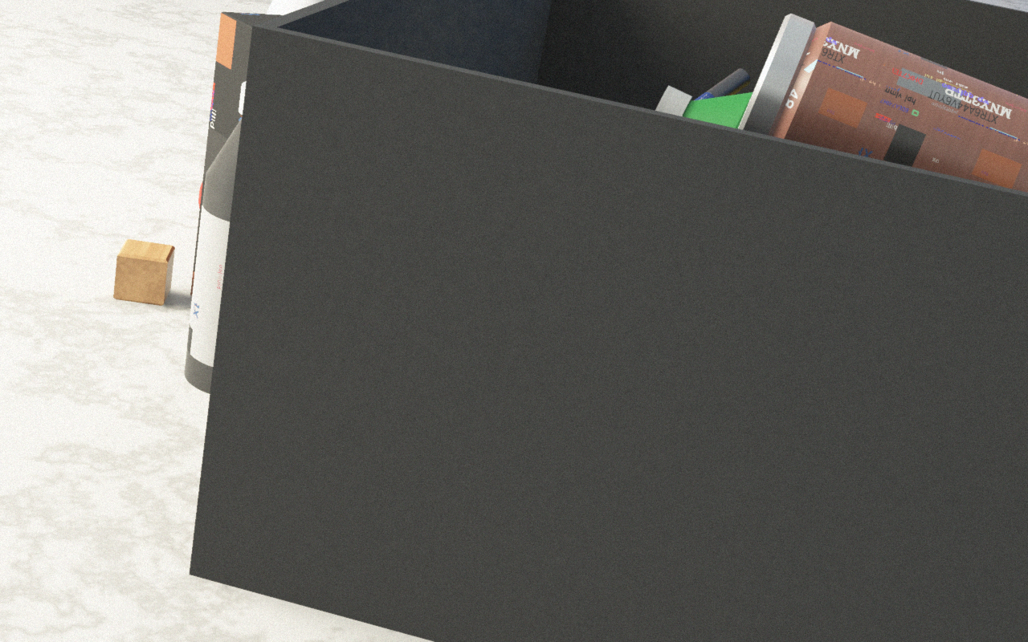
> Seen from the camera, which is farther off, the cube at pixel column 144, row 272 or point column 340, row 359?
The cube at pixel column 144, row 272
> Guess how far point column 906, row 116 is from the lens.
About 65.2 cm
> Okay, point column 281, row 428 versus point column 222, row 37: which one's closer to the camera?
Point column 281, row 428
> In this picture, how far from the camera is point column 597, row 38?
About 109.4 cm
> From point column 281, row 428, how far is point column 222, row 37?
About 32.3 cm
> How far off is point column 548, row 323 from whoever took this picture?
About 53.4 cm
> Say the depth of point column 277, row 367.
About 56.2 cm
